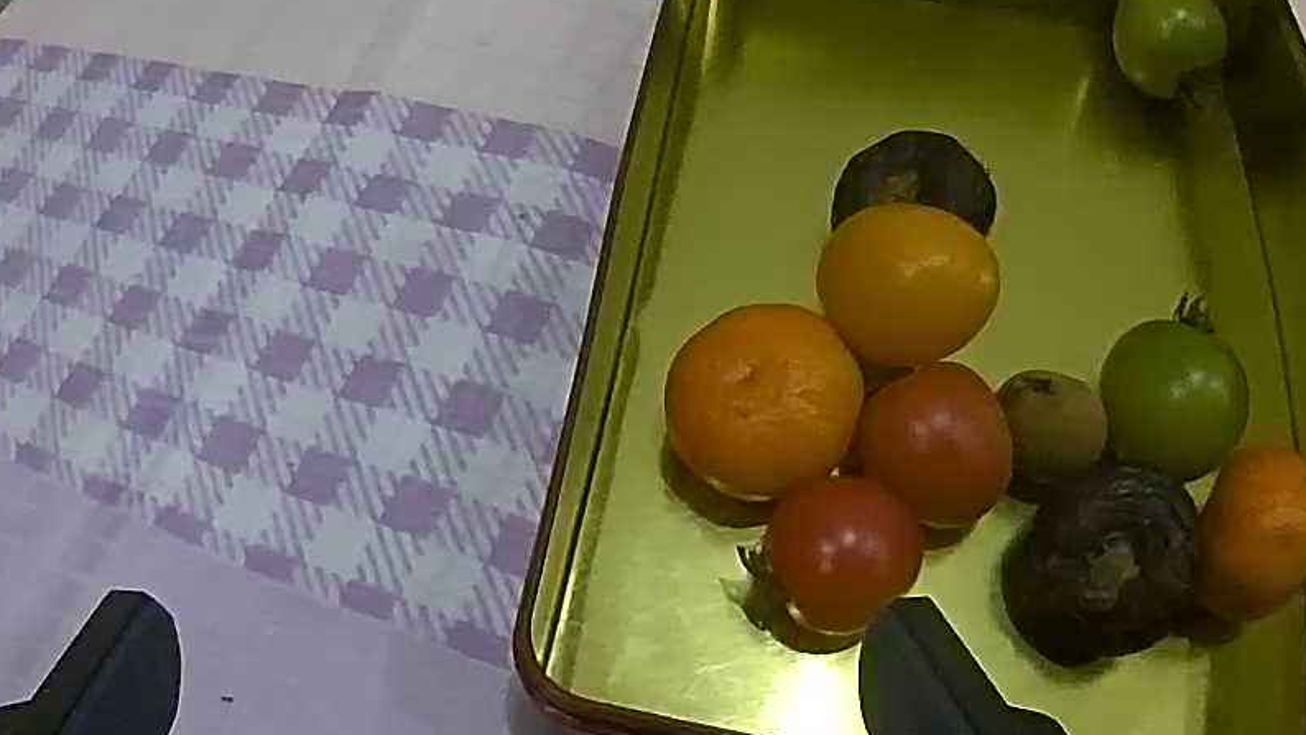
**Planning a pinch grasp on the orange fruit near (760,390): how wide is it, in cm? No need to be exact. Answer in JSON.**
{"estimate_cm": 4}

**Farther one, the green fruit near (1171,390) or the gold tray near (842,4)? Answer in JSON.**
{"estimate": "gold tray"}

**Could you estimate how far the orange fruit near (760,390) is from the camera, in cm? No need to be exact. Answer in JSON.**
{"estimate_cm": 19}

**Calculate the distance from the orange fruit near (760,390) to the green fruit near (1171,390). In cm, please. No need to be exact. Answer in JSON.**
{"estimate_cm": 9}

